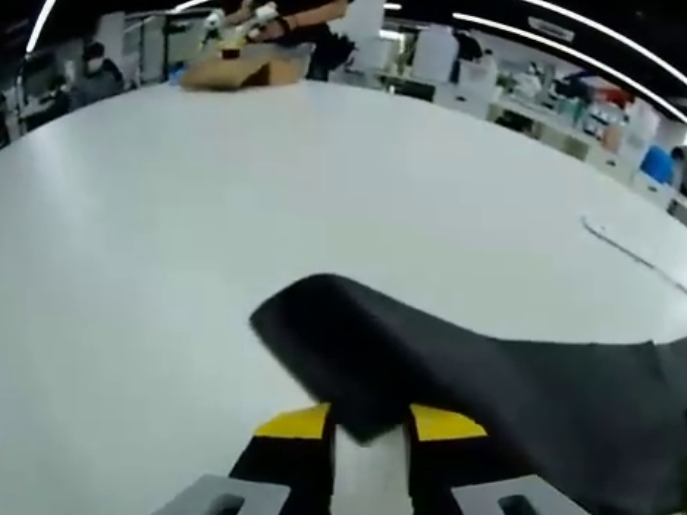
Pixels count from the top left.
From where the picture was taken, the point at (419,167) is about 0.392 m away.
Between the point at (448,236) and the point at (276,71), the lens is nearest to the point at (448,236).
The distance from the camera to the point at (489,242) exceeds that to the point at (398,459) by 0.150 m.
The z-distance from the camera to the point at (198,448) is 0.103 m.
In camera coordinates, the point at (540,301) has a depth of 0.200 m.
